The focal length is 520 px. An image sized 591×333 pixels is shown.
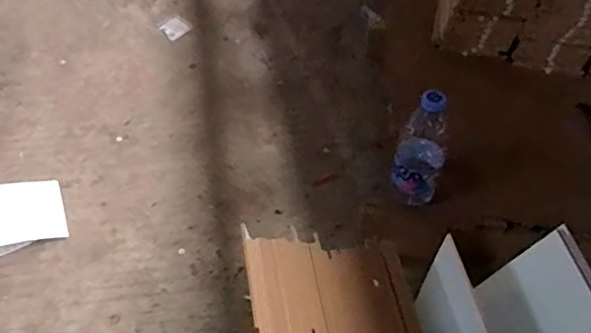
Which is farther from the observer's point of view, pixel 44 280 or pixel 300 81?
pixel 300 81

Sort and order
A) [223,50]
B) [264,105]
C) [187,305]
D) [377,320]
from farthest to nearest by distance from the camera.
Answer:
1. [223,50]
2. [264,105]
3. [187,305]
4. [377,320]

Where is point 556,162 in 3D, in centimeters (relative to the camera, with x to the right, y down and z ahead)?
(48.0, -0.8, 95.3)

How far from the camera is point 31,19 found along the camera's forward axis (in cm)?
127.9

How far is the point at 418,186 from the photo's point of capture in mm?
773

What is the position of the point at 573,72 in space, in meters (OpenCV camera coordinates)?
(0.541, -0.183, 1.008)

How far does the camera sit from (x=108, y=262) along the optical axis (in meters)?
0.867

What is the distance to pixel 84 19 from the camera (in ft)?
4.198

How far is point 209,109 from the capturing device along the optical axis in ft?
3.554

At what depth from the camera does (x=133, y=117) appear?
3.537 ft

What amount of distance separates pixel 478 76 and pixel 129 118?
2.386 feet

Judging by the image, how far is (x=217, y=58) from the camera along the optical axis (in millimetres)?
1178

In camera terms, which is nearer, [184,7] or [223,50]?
[223,50]

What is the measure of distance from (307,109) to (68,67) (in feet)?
1.824

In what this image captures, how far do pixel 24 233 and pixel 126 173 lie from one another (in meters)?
0.203

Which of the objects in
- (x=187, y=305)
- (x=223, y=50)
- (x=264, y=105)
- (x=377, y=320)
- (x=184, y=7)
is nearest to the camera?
(x=377, y=320)

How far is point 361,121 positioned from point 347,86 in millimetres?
114

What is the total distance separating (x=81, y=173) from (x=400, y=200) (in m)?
0.606

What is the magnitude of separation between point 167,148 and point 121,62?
0.294 meters

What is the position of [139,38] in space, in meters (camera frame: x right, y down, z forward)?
(-0.373, -0.305, 1.235)

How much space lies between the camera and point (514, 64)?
102.4 cm

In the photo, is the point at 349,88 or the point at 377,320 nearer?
the point at 377,320

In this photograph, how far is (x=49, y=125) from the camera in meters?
1.067
